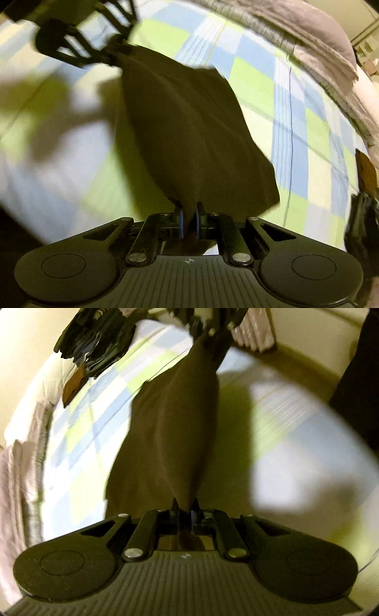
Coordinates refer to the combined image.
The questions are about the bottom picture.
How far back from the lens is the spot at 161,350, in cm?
48.3

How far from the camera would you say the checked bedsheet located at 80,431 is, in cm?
56.3

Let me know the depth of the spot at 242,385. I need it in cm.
27.3

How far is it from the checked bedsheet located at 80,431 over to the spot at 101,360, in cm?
35.0

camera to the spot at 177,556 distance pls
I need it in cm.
6.2

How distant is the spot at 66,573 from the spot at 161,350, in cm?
59.6

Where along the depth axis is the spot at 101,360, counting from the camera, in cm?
63.0

